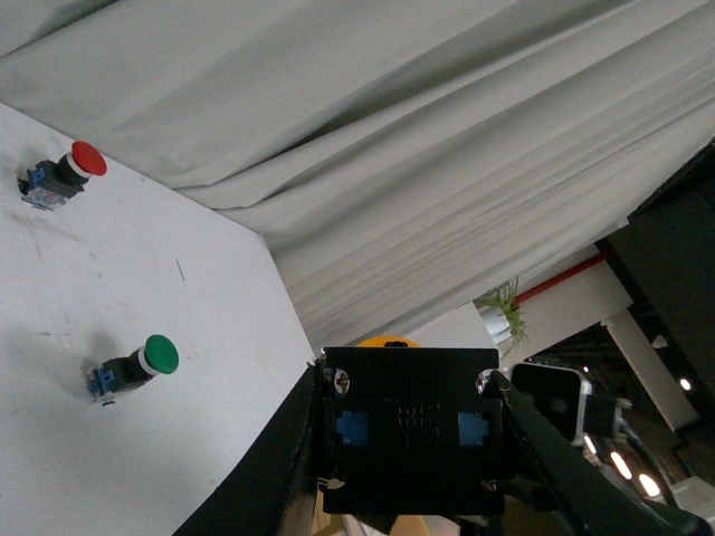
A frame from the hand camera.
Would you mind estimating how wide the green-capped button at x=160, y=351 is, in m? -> 0.029 m.
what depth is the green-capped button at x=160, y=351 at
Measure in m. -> 0.393 m.
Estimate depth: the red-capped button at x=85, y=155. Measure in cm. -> 43.2 cm.
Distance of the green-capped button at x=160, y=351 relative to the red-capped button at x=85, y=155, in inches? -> 8.2 in.
